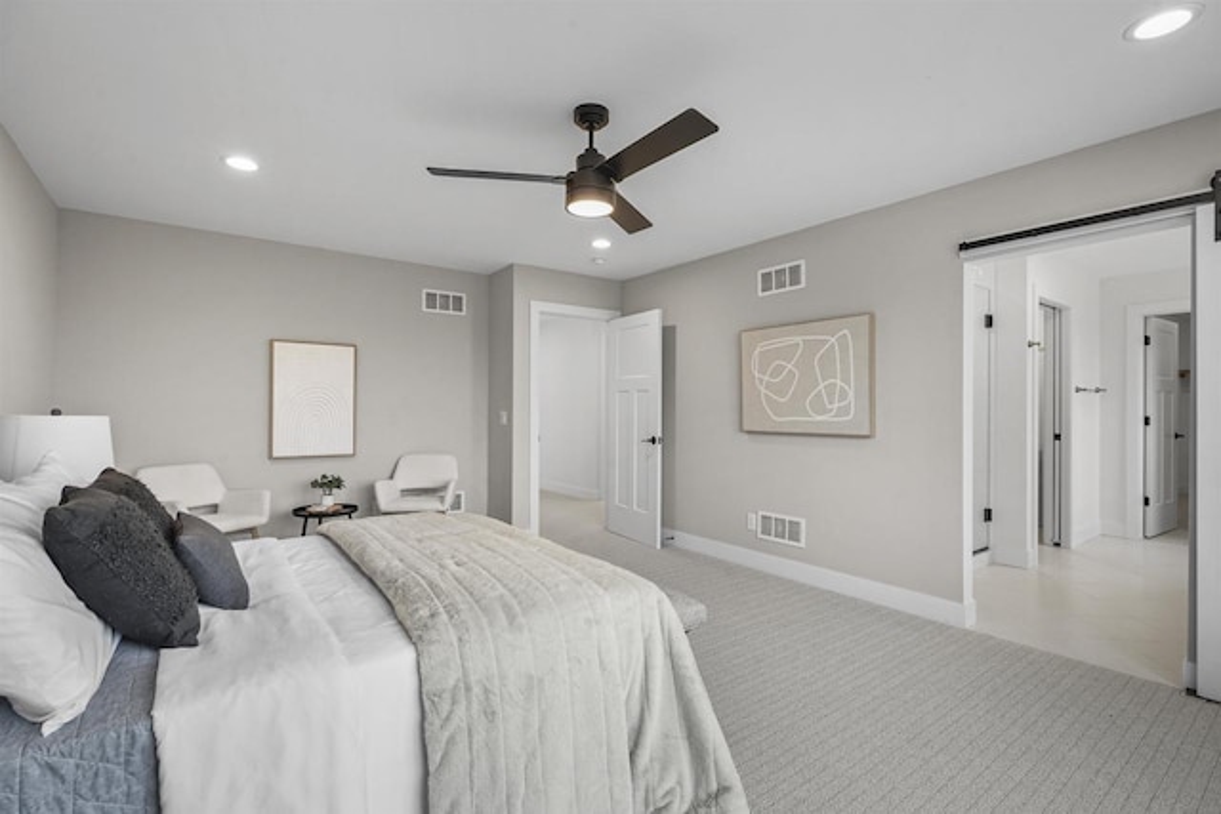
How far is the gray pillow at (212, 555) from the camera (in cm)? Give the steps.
Edges: (190, 513), (228, 610)
Real size ≈ 31.8 cm
Size in pixels = sqrt((228 - 190)^2 + (610 - 513)^2) = 104 px
Focal length ≈ 580 px
Depth = focal length * real size / size in pixels = 580 * 31.8 / 104 = 177.3 cm
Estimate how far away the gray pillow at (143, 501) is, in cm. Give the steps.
Edges: (95, 478), (174, 535)
Real size ≈ 34.0 cm
Size in pixels = sqrt((174 - 95)^2 + (535 - 478)^2) = 97 px
Depth = focal length * real size / size in pixels = 580 * 34.0 / 97 = 203.3 cm
